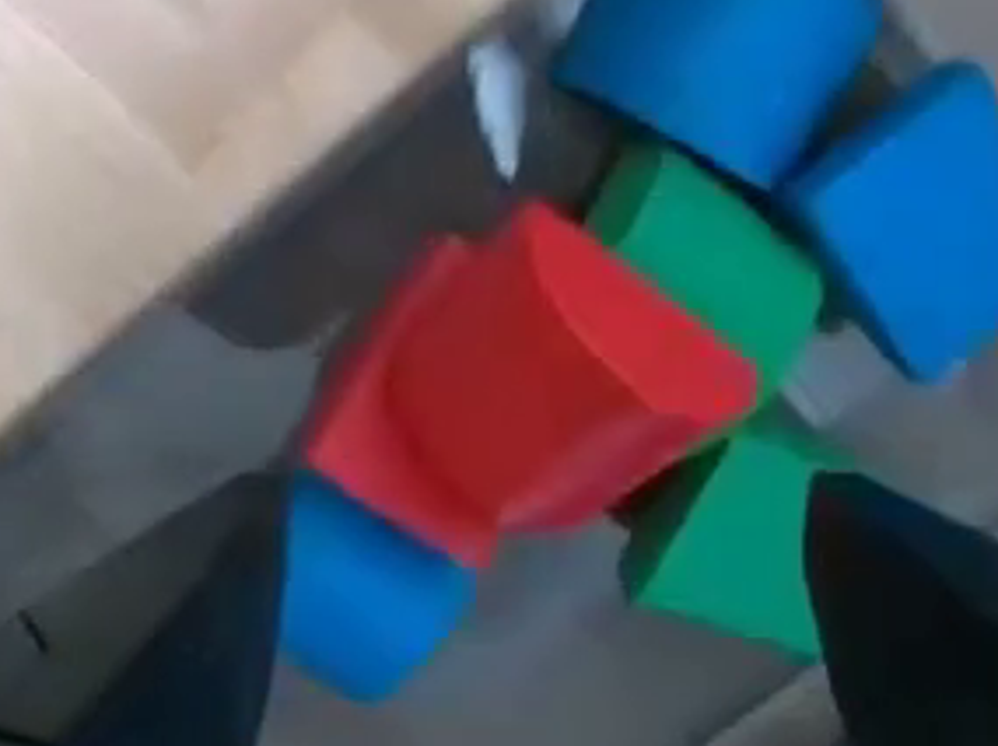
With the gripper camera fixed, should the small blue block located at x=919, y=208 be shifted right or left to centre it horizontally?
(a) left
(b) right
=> a
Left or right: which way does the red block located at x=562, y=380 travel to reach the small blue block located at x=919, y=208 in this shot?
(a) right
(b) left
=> a
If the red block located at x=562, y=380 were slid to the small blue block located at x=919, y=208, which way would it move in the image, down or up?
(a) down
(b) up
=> b
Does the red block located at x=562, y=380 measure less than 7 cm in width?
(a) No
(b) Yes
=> b
